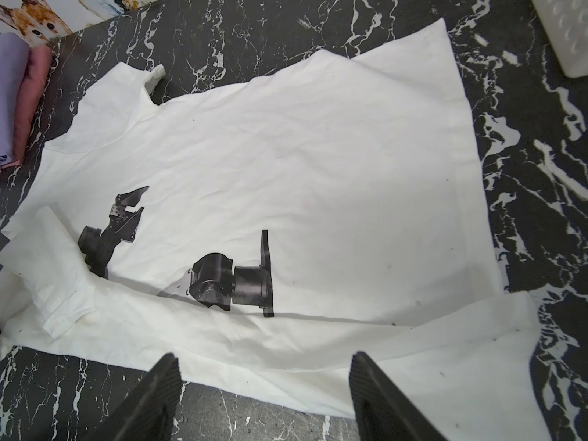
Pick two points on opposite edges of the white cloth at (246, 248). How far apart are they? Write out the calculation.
True size ≈ 59.3 cm
Edges: (3, 268), (489, 229)
Apparent size = √((489 - 3)² + (268 - 229)²) = 488 px
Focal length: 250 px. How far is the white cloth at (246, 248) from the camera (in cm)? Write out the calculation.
Depth = focal length · true size / apparent size = 250 · 59.3 / 488 = 30.4 cm
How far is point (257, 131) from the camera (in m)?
0.319
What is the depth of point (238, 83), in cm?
35.1
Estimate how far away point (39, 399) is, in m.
0.320
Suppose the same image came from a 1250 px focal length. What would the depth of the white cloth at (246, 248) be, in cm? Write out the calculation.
Depth = focal length · true size / apparent size = 1250 · 59.3 / 488 = 151.9 cm
